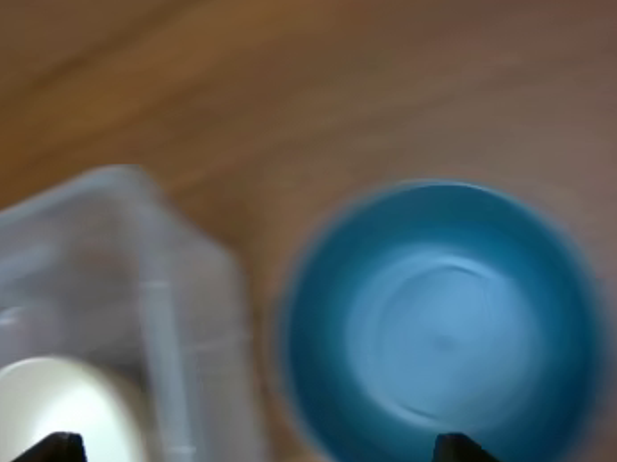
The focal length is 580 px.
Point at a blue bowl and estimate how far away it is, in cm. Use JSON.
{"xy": [441, 339], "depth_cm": 35.0}
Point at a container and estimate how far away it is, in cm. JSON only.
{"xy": [84, 277], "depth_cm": 44.0}
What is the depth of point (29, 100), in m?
0.547
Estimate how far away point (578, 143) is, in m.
0.340
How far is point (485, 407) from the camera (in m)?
0.332
